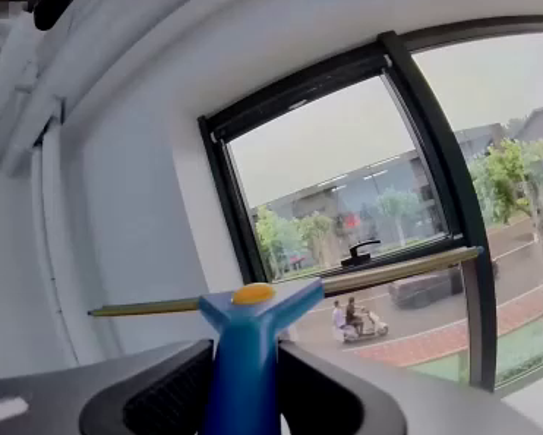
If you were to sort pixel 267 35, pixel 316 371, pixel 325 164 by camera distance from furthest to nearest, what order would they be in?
pixel 325 164
pixel 267 35
pixel 316 371

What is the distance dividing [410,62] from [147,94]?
3.493 ft

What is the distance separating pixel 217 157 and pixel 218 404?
100.2 centimetres

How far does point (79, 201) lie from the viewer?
0.92 m

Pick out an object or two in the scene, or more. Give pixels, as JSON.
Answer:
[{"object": "window glass", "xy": [360, 204]}, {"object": "blade", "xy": [360, 279]}]

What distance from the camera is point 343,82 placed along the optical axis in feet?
2.74

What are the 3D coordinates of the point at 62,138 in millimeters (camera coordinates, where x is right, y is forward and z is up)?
(-1144, 893, 473)

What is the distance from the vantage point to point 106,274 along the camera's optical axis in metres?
0.84

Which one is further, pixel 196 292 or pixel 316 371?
pixel 196 292

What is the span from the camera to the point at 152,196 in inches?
29.28

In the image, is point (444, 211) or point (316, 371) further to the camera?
point (444, 211)

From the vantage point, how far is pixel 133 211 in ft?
2.55

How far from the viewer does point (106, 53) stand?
65.7cm

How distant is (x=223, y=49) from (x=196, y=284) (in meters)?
0.84

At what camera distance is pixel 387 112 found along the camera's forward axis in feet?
2.85

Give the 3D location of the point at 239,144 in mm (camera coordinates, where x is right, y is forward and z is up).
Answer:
(-154, 1064, 364)

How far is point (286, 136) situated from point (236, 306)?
0.98 meters

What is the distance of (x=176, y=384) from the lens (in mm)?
61
